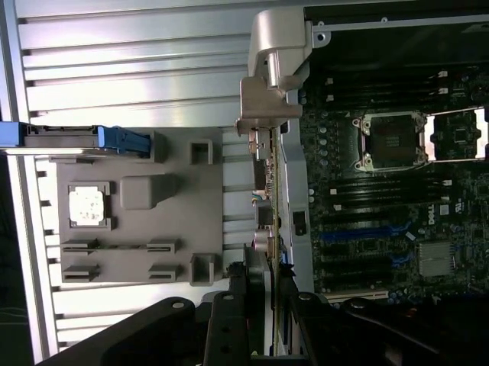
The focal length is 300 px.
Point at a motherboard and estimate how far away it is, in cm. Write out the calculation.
Pixel: (394, 140)
Edges: (393, 70), (399, 303)
Span in the image = √((399 - 393)² + (303 - 70)²) = 233 px
Actual span ≈ 30.5 cm
Distance = focal length · actual span / span in the image = 300 · 30.5 / 233 = 39.3 cm
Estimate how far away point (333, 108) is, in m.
0.380
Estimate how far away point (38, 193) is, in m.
0.404
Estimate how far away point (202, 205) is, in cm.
40.3
